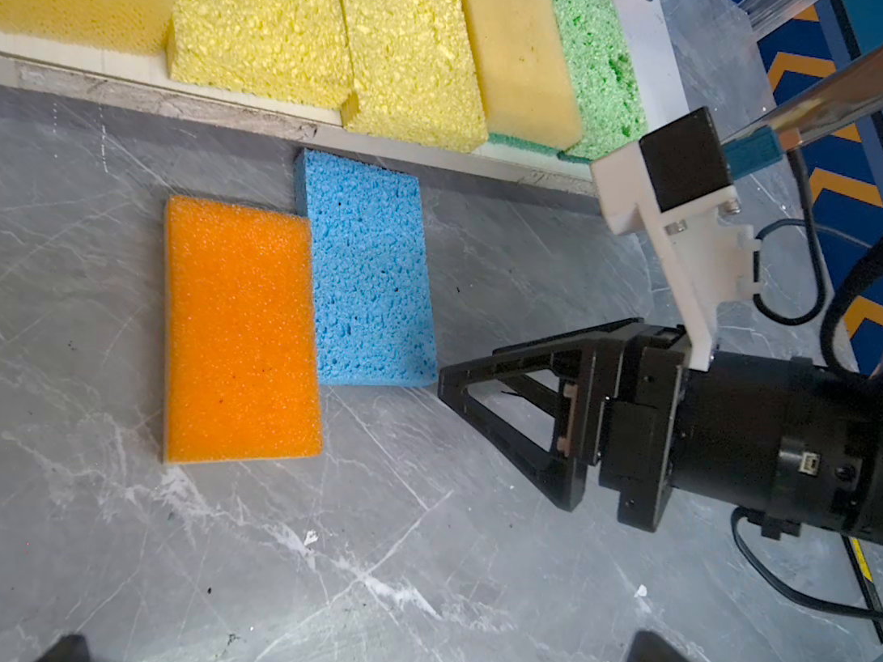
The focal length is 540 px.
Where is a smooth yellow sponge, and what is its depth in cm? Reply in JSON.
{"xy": [507, 4], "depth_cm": 29.9}
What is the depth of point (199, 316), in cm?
24.3
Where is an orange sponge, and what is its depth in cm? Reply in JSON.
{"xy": [244, 405], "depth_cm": 24.4}
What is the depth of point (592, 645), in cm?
33.8
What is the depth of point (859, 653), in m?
0.488
